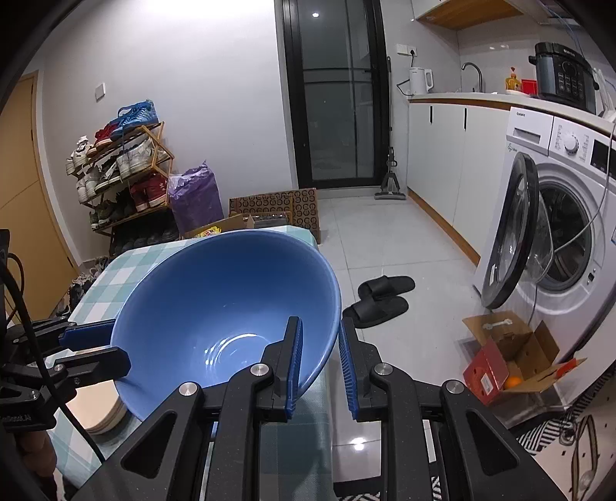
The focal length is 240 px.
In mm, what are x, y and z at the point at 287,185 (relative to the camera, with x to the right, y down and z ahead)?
(-178, -443, 1245)

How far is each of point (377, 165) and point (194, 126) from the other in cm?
143.9

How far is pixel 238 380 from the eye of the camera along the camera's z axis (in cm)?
7.1

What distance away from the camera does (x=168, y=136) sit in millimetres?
966

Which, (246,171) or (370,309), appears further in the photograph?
(246,171)

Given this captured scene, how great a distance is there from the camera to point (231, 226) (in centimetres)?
107.2

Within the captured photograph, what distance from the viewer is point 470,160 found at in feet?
3.143

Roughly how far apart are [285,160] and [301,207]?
27.1 cm

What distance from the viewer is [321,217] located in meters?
1.658

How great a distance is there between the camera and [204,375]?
168 mm

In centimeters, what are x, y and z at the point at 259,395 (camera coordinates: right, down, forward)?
(-2.0, 4.4, 7.0)

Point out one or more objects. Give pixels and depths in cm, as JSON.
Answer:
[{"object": "tiled floor", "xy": [385, 239], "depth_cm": 137.0}]

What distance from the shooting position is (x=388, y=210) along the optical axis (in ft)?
5.584

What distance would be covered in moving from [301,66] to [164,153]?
1.176 m

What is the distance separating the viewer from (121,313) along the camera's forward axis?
0.133 m

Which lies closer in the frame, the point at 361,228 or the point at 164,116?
the point at 164,116

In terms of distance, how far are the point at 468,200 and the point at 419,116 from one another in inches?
31.65

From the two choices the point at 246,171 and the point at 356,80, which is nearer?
the point at 246,171
